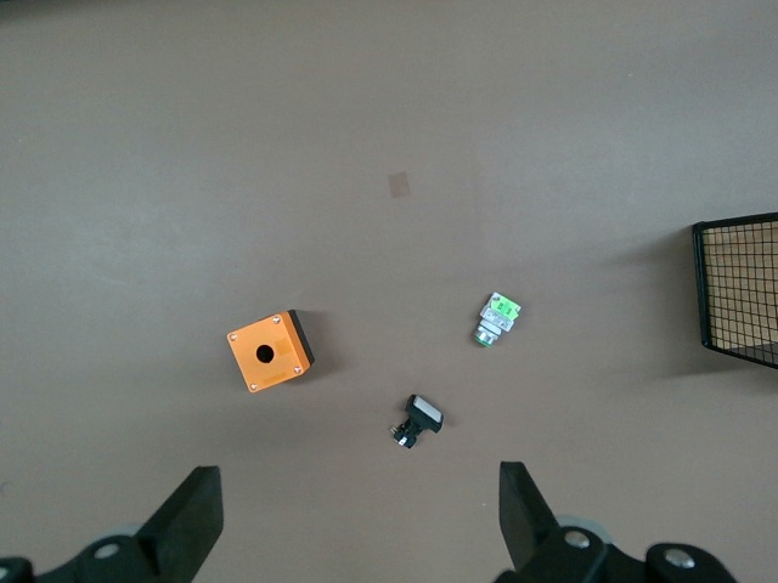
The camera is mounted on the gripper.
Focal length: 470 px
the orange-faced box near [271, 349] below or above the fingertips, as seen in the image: above
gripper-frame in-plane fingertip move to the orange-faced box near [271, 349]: 0.134 meters left, 0.035 meters down
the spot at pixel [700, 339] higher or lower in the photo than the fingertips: higher
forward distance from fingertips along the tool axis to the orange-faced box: 0.394 meters
